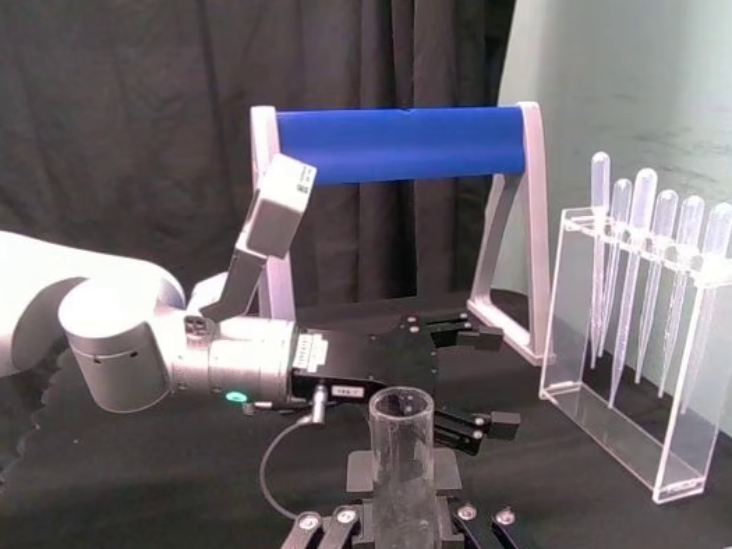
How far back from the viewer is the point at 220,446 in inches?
18.98

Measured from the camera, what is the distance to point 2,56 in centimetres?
108.0

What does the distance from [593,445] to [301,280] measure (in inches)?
30.96

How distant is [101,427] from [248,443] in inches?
5.78

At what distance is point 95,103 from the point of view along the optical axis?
1.111 m

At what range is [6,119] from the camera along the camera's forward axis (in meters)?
1.115

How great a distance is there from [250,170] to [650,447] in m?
0.933

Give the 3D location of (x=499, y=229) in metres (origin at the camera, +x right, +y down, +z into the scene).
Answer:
(0.163, -0.055, 0.667)

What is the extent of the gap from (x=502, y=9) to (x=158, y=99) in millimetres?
707

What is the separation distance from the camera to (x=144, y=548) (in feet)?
1.244

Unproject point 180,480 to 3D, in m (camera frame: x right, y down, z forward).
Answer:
(-0.150, 0.167, 0.444)

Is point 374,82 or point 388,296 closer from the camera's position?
point 374,82

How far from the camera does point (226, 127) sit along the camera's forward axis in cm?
114.2

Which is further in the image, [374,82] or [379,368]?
[374,82]

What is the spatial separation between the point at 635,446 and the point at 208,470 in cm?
36.2

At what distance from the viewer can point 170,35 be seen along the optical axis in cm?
107.7

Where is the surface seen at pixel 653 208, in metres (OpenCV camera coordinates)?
(0.229, -0.053, 0.434)

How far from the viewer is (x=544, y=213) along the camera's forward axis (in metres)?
0.586

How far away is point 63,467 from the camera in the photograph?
460mm

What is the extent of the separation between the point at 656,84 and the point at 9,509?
1.004 meters

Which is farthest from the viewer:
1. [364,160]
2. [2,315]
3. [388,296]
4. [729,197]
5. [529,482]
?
[388,296]

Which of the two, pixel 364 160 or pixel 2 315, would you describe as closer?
pixel 2 315

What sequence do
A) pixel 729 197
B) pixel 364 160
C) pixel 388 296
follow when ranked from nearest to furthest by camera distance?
1. pixel 364 160
2. pixel 729 197
3. pixel 388 296
